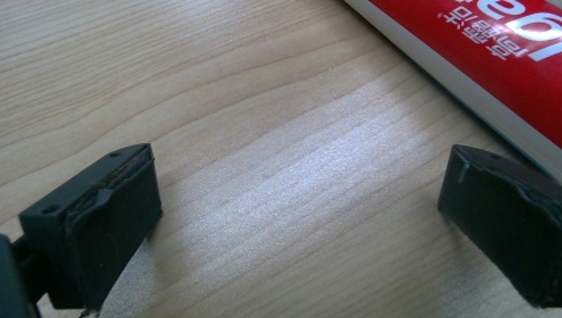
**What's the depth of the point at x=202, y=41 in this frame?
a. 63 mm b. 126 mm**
b

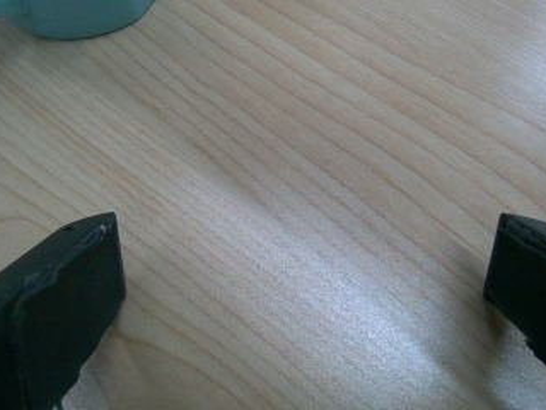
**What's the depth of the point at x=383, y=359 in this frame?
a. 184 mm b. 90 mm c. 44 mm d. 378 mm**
b

